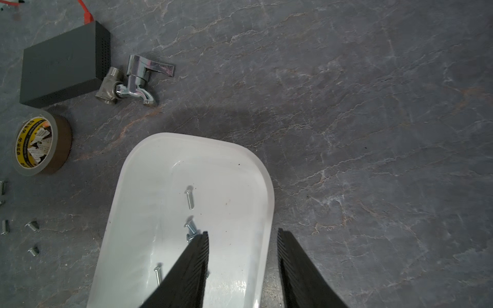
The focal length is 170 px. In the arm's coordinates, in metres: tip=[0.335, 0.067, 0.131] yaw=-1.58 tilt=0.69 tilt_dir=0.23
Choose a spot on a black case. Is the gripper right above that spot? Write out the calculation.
Black case: at (61, 66)
Spot straight below the gripper: (262, 215)
Offset right in the image ≈ -0.333 m
Offset up in the image ≈ 0.212 m
Image right, in the arm's axes = (cos(yaw), sin(yaw)) = (cos(-1.58), sin(-1.58)) = (-0.009, -1.000)
Image up, in the arm's axes = (-sin(yaw), cos(yaw)) = (1.000, -0.009)
Move = offset right · image right + offset up · image up = -0.333 · (-0.009, -1.000) + 0.212 · (1.000, -0.009) = (0.215, 0.331) m
Goal = tip + move = (0.335, 0.067) + (0.215, 0.331) = (0.550, 0.398) m
Length of the move = √(0.215² + 0.331²) = 0.395 m
Lined up (within 0.02 m)? 0.395 ≥ 0.02, so no
